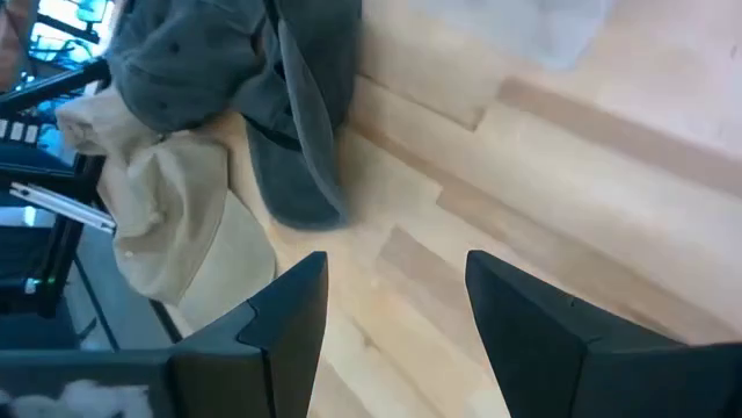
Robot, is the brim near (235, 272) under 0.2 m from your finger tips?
nope

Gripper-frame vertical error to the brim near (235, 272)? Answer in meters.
0.149 down

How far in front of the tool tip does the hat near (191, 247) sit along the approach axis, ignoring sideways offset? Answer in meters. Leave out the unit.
0.313

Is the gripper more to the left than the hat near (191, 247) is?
nope

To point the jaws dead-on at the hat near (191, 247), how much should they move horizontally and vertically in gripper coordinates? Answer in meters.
0.226 left, then 0.148 down

